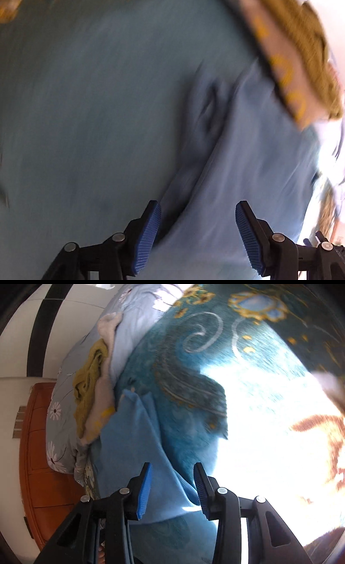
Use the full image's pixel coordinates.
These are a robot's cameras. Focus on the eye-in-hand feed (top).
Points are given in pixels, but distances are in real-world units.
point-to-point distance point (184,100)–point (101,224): 123 mm
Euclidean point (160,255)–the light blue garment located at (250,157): 142 mm
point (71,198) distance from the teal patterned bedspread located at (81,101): 69 mm
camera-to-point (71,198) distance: 105 mm
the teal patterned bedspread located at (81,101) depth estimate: 111 mm
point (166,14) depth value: 141 mm
